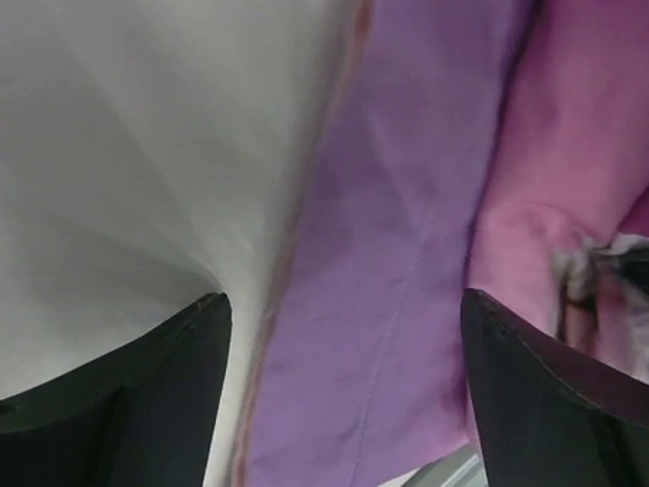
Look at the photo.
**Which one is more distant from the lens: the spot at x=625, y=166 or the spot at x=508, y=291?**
The spot at x=508, y=291, it's more distant.

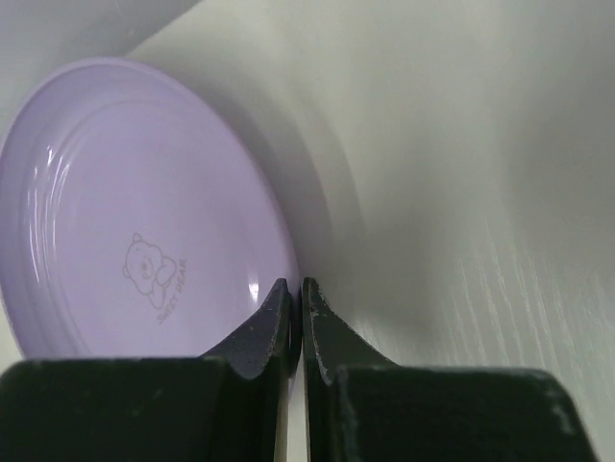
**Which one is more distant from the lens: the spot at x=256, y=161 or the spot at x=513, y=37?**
The spot at x=256, y=161, it's more distant.

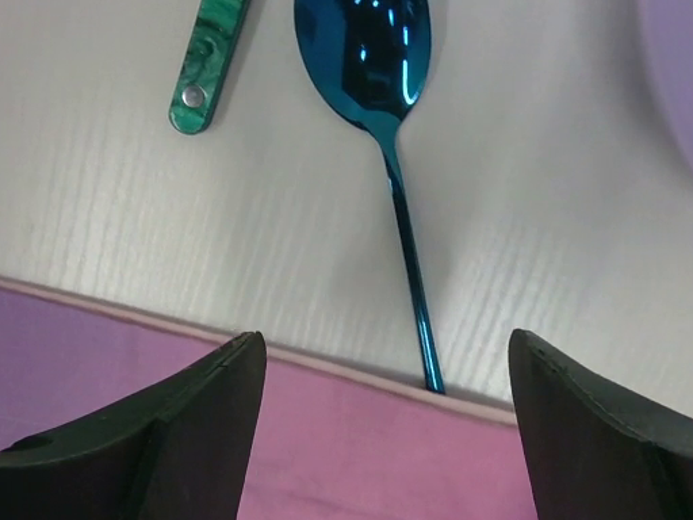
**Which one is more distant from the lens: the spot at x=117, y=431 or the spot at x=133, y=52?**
The spot at x=133, y=52, it's more distant.

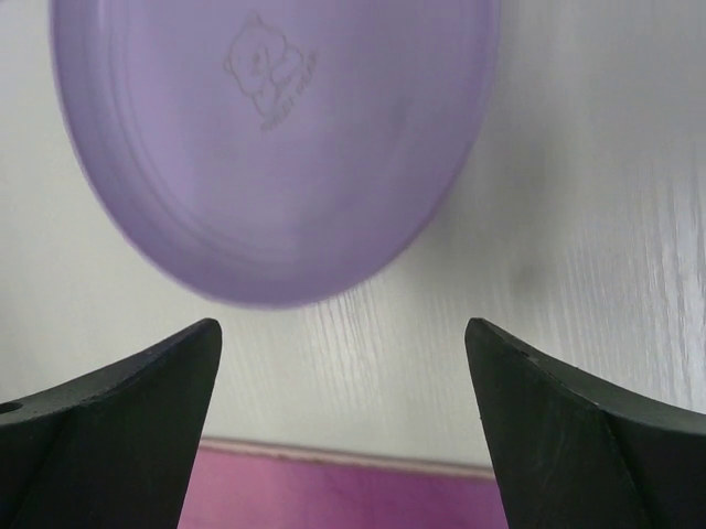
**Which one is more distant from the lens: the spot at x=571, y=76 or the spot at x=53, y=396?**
The spot at x=571, y=76, it's more distant.

